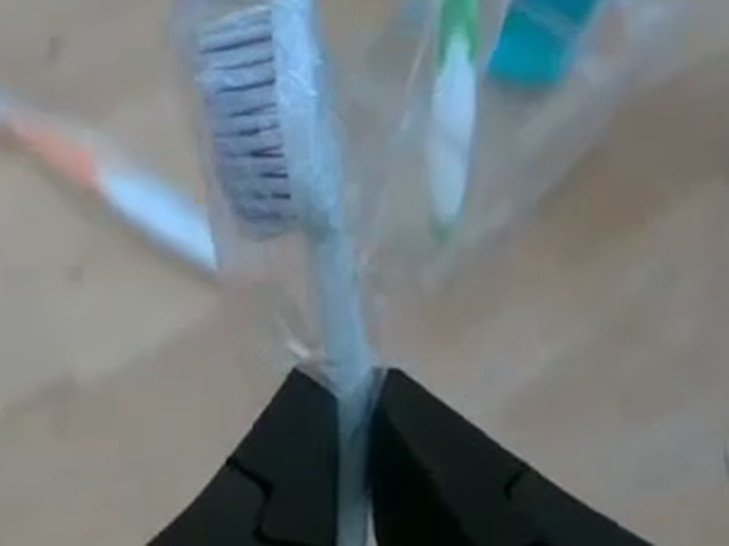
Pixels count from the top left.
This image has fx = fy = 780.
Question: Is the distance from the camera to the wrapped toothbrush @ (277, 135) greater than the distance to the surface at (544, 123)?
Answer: No

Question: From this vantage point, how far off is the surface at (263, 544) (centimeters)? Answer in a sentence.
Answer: The camera sees the surface at (263, 544) at a depth of 6.1 cm.

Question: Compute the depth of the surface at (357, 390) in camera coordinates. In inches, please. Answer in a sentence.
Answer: The surface at (357, 390) lies at roughly 3.9 in from the camera.

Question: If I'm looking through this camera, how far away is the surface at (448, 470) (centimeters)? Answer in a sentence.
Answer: Relative to the camera, the surface at (448, 470) sits at a depth of 7.5 cm.

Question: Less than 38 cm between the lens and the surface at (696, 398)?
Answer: Yes

